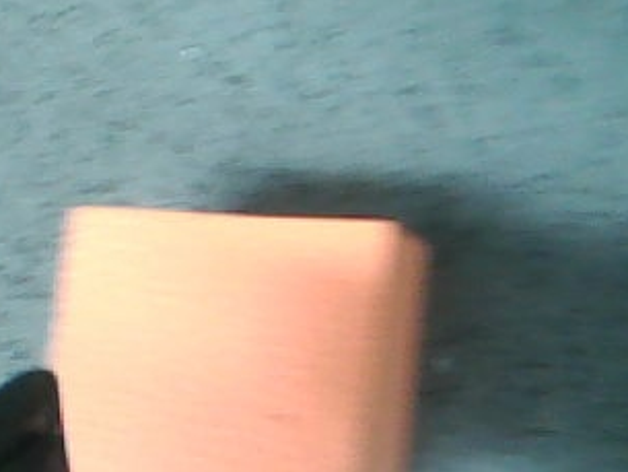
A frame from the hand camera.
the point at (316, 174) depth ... 245 mm
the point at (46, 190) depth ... 257 mm
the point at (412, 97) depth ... 242 mm
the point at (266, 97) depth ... 249 mm
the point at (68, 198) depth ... 256 mm
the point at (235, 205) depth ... 248 mm
